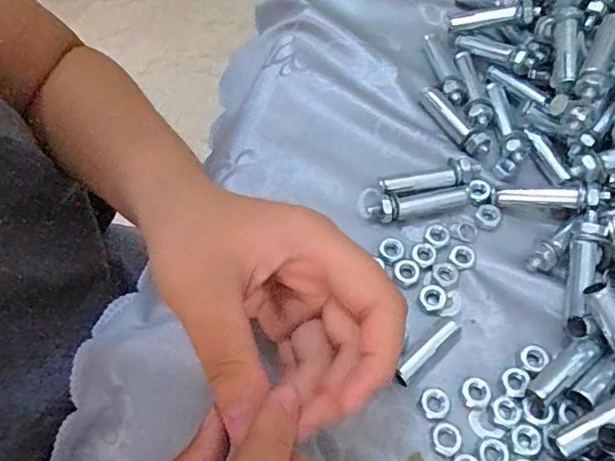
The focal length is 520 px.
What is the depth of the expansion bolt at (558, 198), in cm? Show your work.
Edges: (492, 200), (609, 198)
Actual size ≈ 6.1 cm
Apparent size = sqrt((609 - 492)^2 + (200 - 198)^2) = 117 px
Depth = focal length * actual size / apparent size = 520 * 6.1 / 117 = 27.1 cm
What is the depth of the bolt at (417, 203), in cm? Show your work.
Edges: (366, 212), (469, 198)
Actual size ≈ 5.5 cm
Apparent size = sqrt((469 - 366)^2 + (212 - 198)^2) = 104 px
Depth = focal length * actual size / apparent size = 520 * 5.5 / 104 = 27.5 cm
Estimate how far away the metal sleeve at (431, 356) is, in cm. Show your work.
Edges: (456, 323), (397, 382)
Actual size ≈ 3.9 cm
Apparent size = sqrt((456 - 397)^2 + (382 - 323)^2) = 83 px
Depth = focal length * actual size / apparent size = 520 * 3.9 / 83 = 24.4 cm
